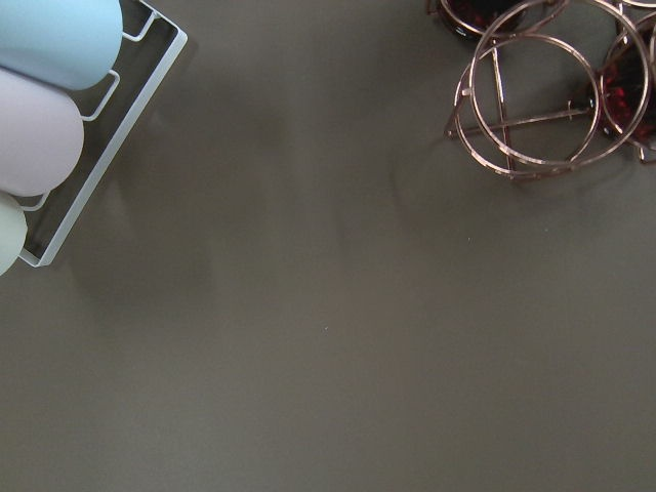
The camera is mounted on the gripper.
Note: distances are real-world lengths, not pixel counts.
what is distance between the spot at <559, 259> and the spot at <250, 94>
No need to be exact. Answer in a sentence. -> distance from the spot at <559, 259> to the spot at <250, 94> is roughly 11 inches
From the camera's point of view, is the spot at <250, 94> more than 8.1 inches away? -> yes
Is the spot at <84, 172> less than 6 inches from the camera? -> no
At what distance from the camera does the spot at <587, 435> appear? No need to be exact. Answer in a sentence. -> Measured from the camera, the spot at <587, 435> is 14 inches away.
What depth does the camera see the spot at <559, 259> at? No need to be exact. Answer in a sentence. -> The range from the camera to the spot at <559, 259> is 14 inches.
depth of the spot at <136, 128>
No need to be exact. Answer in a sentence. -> The spot at <136, 128> lies at roughly 15 inches from the camera.
